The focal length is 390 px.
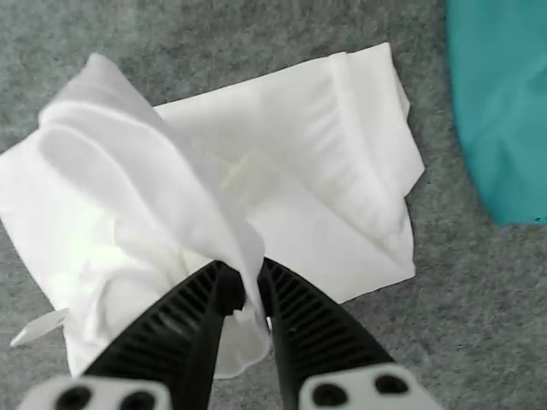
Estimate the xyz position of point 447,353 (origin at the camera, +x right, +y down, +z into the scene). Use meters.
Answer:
(0.105, 0.087, 0.224)

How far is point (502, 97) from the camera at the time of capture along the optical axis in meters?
0.174

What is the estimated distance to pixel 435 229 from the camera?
0.204m

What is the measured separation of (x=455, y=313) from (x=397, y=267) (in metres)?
0.049

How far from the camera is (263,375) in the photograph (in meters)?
0.222

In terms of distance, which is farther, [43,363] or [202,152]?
[43,363]

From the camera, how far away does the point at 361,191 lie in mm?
191

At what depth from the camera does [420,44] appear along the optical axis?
0.594ft

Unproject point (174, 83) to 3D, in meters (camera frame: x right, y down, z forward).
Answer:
(-0.041, -0.055, 0.180)

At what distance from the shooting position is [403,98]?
7.15 inches

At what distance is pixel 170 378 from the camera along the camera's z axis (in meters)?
0.079

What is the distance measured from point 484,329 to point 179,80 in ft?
0.698

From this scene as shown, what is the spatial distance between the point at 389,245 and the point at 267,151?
0.079 m

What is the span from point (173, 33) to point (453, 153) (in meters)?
0.145

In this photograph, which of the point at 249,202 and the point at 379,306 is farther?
the point at 379,306

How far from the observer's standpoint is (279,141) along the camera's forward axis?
0.185 m

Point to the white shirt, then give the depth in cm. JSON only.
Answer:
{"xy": [342, 171], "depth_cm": 18.9}
